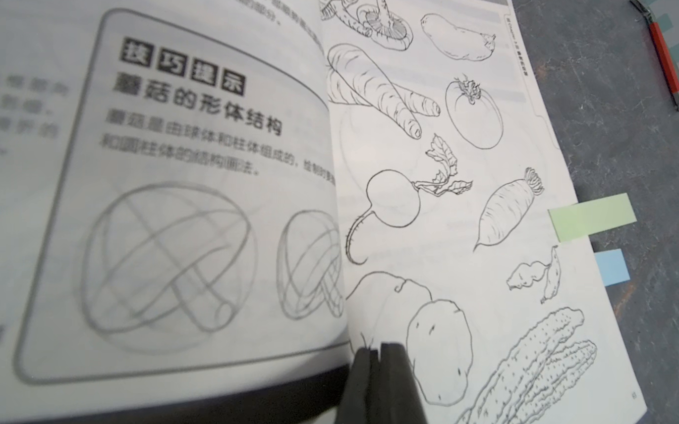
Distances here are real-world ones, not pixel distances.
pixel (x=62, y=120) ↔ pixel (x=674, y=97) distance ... 61 cm.
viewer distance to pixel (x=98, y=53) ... 7 cm.
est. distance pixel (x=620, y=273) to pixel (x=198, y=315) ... 26 cm.
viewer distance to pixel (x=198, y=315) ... 7 cm.
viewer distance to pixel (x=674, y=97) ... 39 cm.
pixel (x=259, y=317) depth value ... 8 cm.
